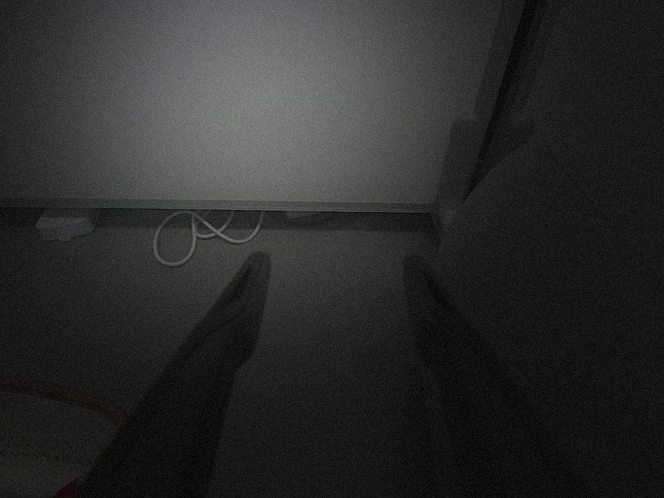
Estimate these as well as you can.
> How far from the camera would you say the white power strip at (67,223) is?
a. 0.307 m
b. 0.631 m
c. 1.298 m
b.
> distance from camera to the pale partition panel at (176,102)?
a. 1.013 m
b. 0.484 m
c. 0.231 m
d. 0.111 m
b.
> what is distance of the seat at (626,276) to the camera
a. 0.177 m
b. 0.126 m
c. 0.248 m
b.
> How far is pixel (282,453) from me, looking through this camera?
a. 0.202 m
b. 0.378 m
b.
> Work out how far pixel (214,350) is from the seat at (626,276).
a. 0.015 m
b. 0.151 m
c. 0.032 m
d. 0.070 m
b.
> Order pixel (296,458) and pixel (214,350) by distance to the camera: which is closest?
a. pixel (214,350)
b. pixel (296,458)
a.
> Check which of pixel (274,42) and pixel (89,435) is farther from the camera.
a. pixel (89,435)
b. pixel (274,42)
b.
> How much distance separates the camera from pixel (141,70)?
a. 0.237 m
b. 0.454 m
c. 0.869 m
b.
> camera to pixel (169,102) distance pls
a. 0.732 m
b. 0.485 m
b.
